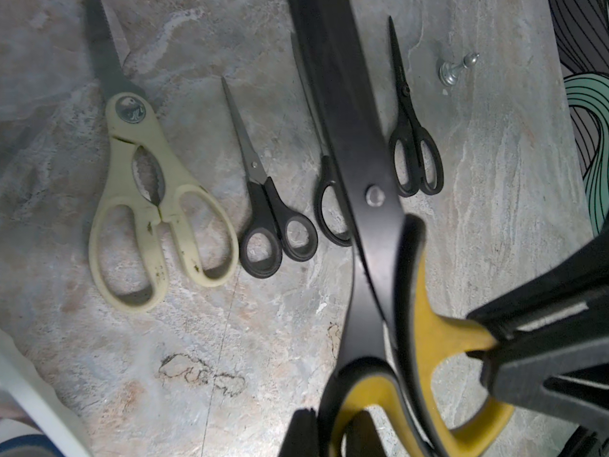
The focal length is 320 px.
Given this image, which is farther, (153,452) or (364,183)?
(153,452)

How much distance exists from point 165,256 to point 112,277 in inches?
1.22

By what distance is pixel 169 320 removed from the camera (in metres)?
0.215

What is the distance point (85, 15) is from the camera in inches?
8.43

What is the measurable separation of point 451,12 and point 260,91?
29.0 centimetres

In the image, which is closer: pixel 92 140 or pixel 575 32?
pixel 92 140

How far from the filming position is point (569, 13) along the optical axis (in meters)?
0.533

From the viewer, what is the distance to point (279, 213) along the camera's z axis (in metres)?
0.247

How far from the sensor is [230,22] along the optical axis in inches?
10.27

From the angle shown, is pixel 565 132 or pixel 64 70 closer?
pixel 64 70

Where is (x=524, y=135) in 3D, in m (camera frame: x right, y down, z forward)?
(0.318, -0.125, 0.441)

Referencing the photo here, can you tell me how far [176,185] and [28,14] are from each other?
11.7 cm

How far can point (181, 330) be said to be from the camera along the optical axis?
0.218 m

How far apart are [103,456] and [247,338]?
99 mm

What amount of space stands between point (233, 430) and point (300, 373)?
0.192 ft

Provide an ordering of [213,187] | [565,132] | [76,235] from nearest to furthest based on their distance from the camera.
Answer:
[76,235] → [213,187] → [565,132]

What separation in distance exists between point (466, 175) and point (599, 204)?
39.8 centimetres

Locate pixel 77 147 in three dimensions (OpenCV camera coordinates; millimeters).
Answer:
(-131, -44, 201)

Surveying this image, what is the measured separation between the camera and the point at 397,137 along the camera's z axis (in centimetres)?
31.8

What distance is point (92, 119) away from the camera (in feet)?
0.680

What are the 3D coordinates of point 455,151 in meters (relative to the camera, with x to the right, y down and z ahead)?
(0.176, -0.083, 0.362)

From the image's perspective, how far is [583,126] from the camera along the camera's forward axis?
0.545 metres

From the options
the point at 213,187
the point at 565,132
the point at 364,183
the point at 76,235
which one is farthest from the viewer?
the point at 565,132
